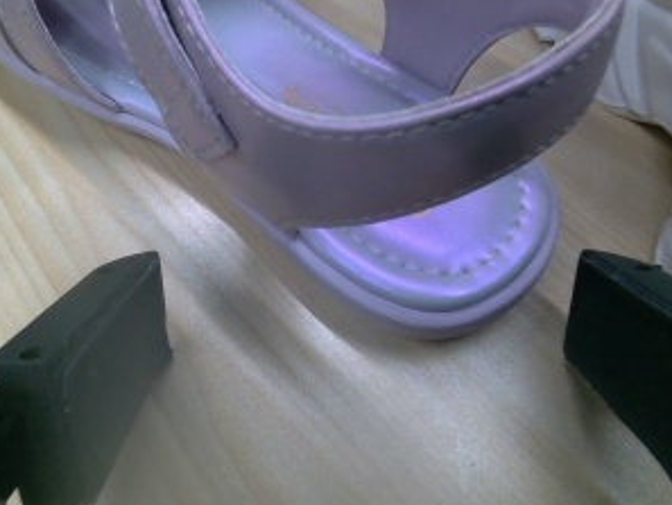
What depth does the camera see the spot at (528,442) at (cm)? 9.3cm
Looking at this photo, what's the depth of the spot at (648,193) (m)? 0.120m
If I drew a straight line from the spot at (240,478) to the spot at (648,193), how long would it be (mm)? 112mm
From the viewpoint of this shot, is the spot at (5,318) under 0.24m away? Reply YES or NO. YES
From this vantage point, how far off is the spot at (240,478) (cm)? 8.9cm
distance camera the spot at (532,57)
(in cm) 14.3cm
